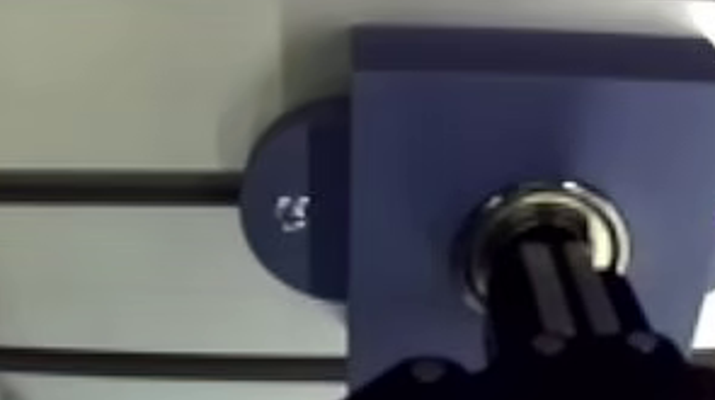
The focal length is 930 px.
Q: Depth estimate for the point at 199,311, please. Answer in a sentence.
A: The point at 199,311 is at a depth of 215 millimeters.
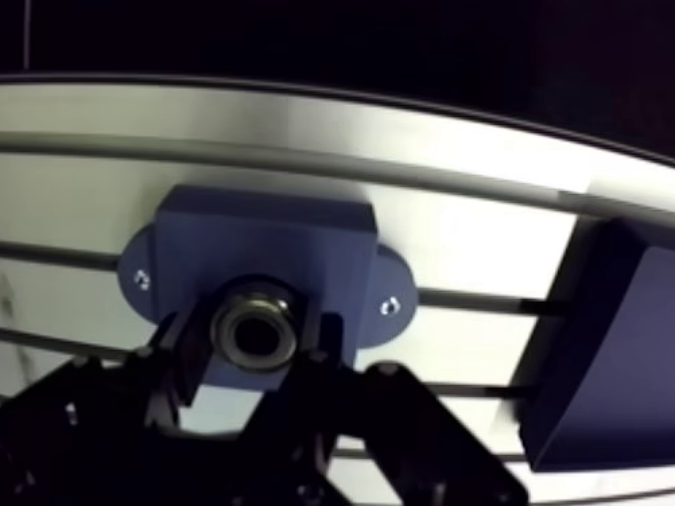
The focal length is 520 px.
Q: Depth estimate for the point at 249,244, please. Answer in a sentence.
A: The point at 249,244 is at a depth of 170 millimeters.
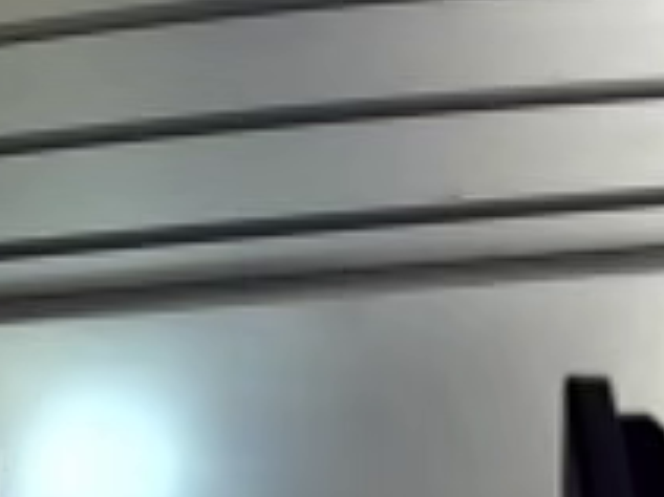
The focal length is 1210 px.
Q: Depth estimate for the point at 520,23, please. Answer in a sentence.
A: The point at 520,23 is at a depth of 491 millimeters.
